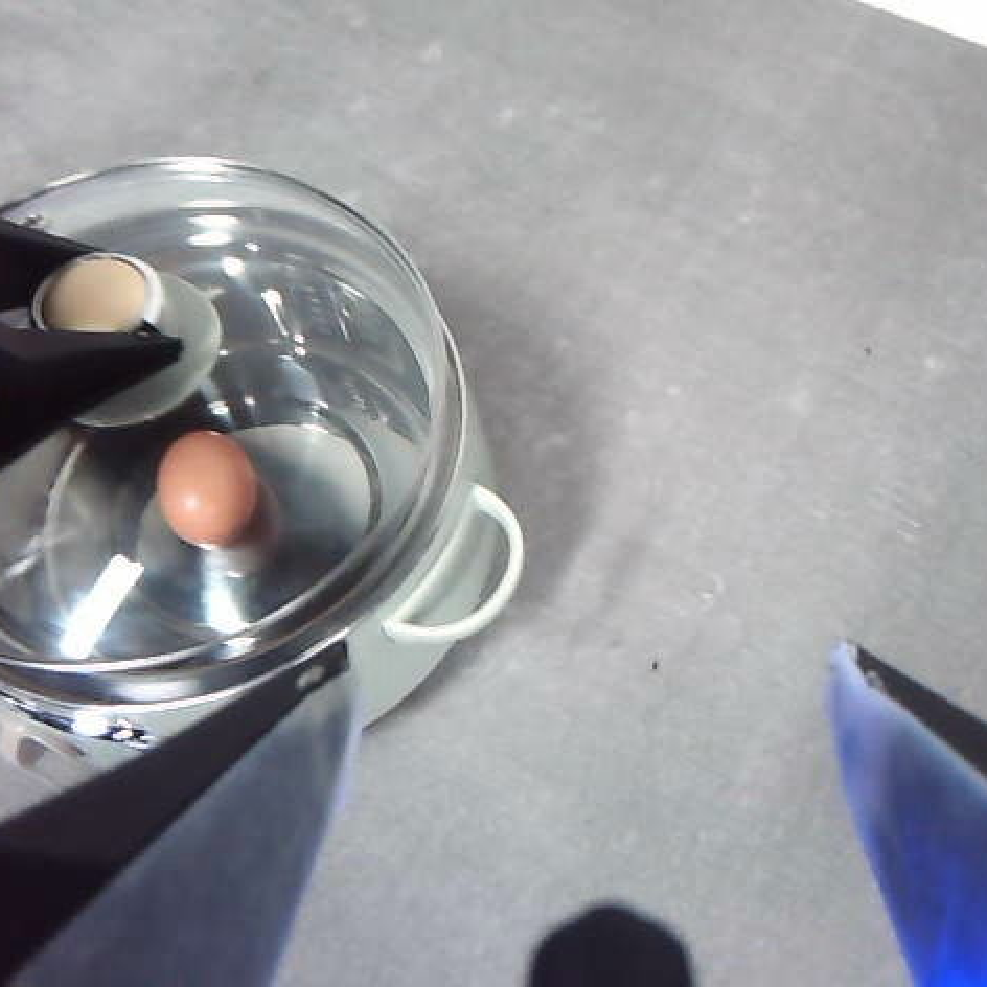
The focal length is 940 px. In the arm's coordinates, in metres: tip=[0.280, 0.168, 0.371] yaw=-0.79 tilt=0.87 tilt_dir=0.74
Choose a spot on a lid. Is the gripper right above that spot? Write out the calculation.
Lid: pixel (339, 331)
Going straight down, the gripper lands at: (547, 895)
Gap right in the image ≈ -0.114 m
Gap up in the image ≈ 0.249 m
Image right, in the arm's axes = (cos(yaw), sin(yaw)) = (cos(-0.79), sin(-0.79)) = (0.704, -0.710)
Image up, in the arm's axes = (-sin(yaw), cos(yaw)) = (0.710, 0.704)
Move = gap right * image right + gap up * image up = -0.114 * (0.704, -0.710) + 0.249 * (0.710, 0.704) = (0.097, 0.256) m
Target = tip + move = (0.280, 0.168) + (0.097, 0.256) = (0.377, 0.424) m
Length of the move = sqrt(0.097^2 + 0.256^2) = 0.274 m
Lined up (within 0.02 m)? 0.274 >= 0.02, so no
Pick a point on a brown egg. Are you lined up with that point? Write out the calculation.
Brown egg: pixel (208, 486)
Going straight down, the gripper lands at: (547, 895)
Gap right in the image ≈ -0.161 m
Gap up in the image ≈ 0.160 m
Image right, in the arm's axes = (cos(yaw), sin(yaw)) = (cos(-0.79), sin(-0.79)) = (0.704, -0.710)
Image up, in the arm's axes = (-sin(yaw), cos(yaw)) = (0.710, 0.704)
Move = gap right * image right + gap up * image up = -0.161 * (0.704, -0.710) + 0.160 * (0.710, 0.704) = (0.000, 0.227) m
Target = tip + move = (0.280, 0.168) + (0.000, 0.227) = (0.280, 0.395) m
Length of the move = sqrt(0.000^2 + 0.227^2) = 0.227 m
Lined up (within 0.02 m)? 0.227 >= 0.02, so no
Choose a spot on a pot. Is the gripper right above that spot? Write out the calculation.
Pot: pixel (458, 592)
Going straight down, the gripper lands at: (547, 895)
Gap right in the image ≈ -0.043 m
Gap up in the image ≈ 0.109 m
Image right, in the arm's axes = (cos(yaw), sin(yaw)) = (cos(-0.79), sin(-0.79)) = (0.704, -0.710)
Image up, in the arm's axes = (-sin(yaw), cos(yaw)) = (0.710, 0.704)
Move = gap right * image right + gap up * image up = -0.043 * (0.704, -0.710) + 0.109 * (0.710, 0.704) = (0.047, 0.107) m
Target = tip + move = (0.280, 0.168) + (0.047, 0.107) = (0.327, 0.275) m
Length of the move = sqrt(0.047^2 + 0.107^2) = 0.117 m
Lined up (within 0.02 m)? 0.117 >= 0.02, so no
